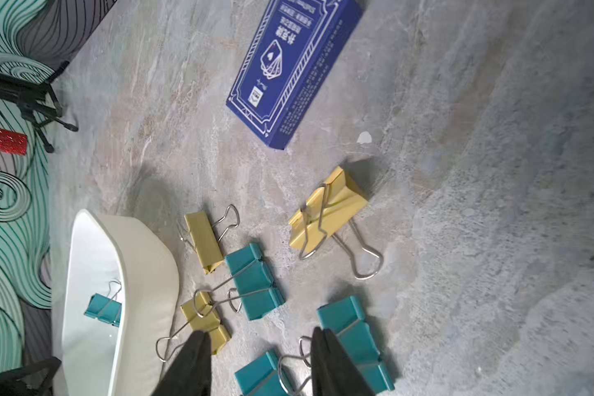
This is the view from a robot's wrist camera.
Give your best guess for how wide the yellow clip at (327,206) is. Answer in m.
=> About 0.028 metres, judging by the image.
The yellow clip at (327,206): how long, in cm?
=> I'd say 5.8 centimetres.
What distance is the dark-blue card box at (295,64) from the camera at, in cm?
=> Roughly 18.2 centimetres.
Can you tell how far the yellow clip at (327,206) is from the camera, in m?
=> 0.176 metres.
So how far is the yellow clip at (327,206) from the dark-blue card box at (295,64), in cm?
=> About 8.9 centimetres apart.
